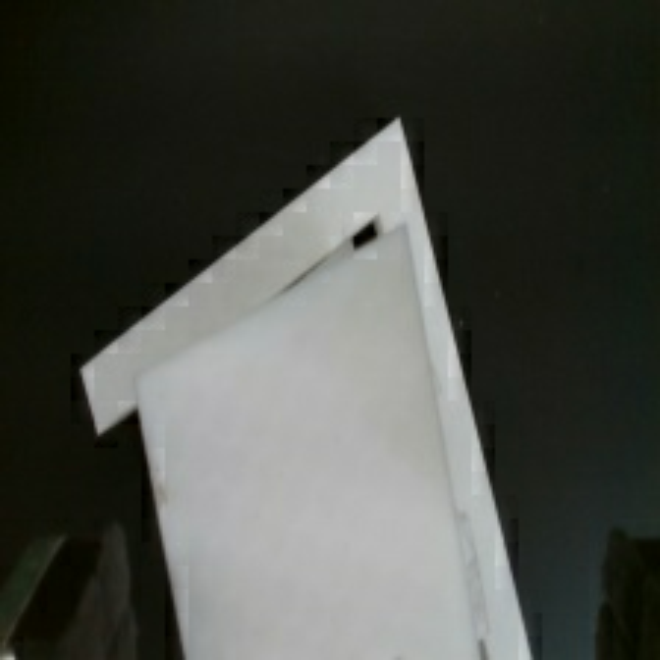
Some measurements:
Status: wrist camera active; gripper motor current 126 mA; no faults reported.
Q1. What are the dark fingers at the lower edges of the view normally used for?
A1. Gripping and holding objects

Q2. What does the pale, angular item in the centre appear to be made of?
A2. Its material cannot be determined with certainty, although its smooth, matte surface could be paper, card or plastic.

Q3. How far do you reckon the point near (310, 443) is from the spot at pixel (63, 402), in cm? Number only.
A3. 21.8

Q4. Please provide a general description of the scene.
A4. A pale, flat-sided object with straight edges extends beyond the bottom of the view against a very dark background. A lighter angular border runs along its top and right side, with a small dark gap near the upper corner. Parts of dark gripper fingers are visible at the lower left and lower right.

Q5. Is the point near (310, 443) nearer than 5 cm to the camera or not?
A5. No.

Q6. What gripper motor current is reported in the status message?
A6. 126 mA

